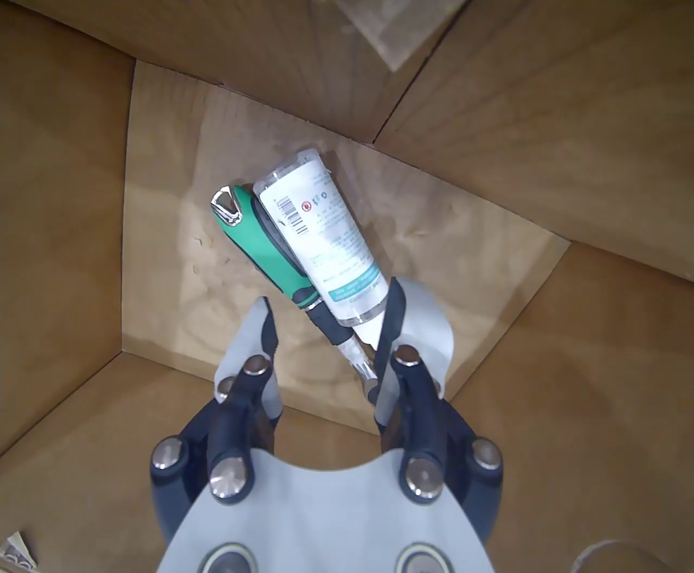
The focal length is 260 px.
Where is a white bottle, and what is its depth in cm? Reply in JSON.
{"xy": [300, 196], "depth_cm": 12.9}
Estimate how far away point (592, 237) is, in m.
0.14
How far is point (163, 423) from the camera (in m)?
0.19
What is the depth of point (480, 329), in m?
0.20
